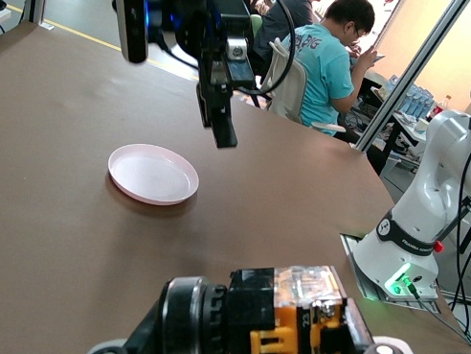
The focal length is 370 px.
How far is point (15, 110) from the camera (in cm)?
78.4
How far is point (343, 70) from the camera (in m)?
1.928
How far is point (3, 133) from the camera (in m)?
0.715
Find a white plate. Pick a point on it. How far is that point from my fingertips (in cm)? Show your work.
Where the fingertips would meet: at (257, 313), depth ≈ 16.4 cm
White plate: at (155, 176), depth ≈ 81.8 cm
Ahead = object depth − fingertip depth = 81.8 − 16.4 = 65.4 cm
Right of the fingertips ≈ -26.6 cm
Down from the fingertips ≈ -5.5 cm
Total distance = √(ahead² + right² + down²) = √(65.4² + (-26.6)² + (-5.5)²) = 70.8 cm
